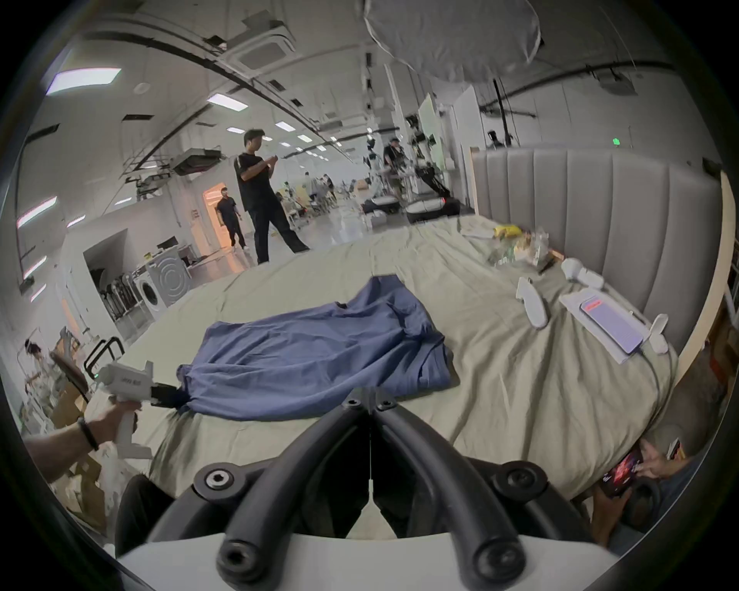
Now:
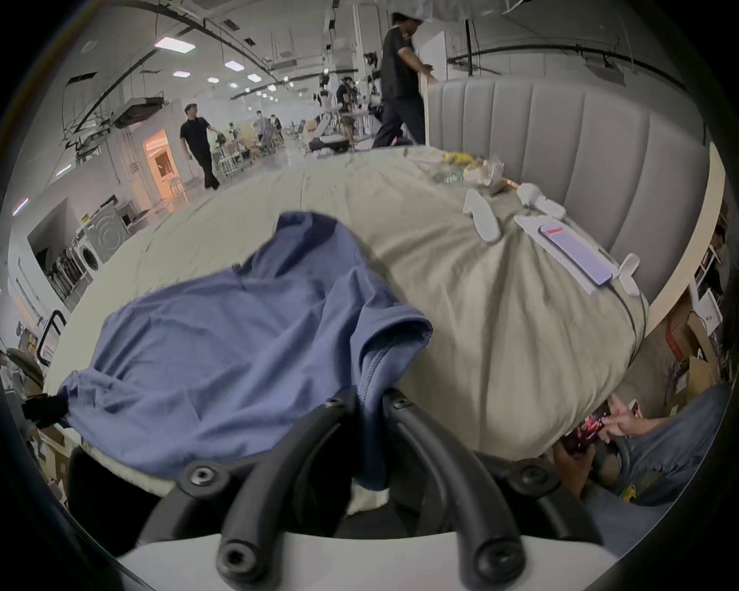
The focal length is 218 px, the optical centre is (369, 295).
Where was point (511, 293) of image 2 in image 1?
[552, 377]
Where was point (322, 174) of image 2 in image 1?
[387, 253]
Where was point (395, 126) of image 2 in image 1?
[442, 187]
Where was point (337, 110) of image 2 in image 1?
[386, 172]
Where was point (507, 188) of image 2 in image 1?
[553, 260]
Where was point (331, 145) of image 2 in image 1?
[383, 207]
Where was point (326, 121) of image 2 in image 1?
[377, 183]
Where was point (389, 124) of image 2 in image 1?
[436, 185]
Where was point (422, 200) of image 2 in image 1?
[480, 287]
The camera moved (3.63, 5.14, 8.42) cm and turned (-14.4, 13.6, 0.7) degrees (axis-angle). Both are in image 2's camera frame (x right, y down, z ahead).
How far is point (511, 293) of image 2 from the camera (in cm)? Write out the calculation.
In image 1: (552, 377)
Lens distortion: too large to triangulate
Depth: about 22.9 cm
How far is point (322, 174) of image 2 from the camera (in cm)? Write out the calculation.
In image 1: (387, 253)
Lens distortion: too large to triangulate
Depth: about 64.7 cm
